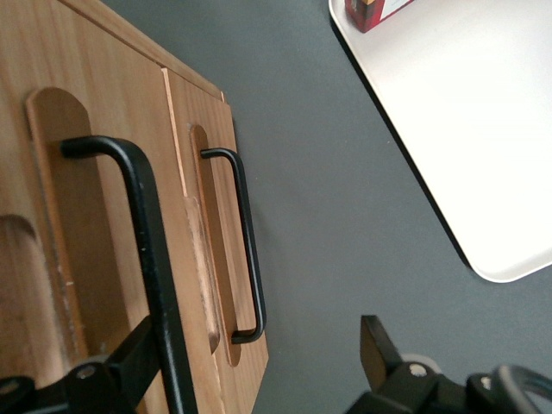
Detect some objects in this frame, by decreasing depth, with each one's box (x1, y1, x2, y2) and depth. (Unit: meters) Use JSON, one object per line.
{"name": "white tray", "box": [329, 0, 552, 282], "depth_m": 0.352}
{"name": "wooden cabinet", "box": [0, 0, 267, 413], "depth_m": 0.127}

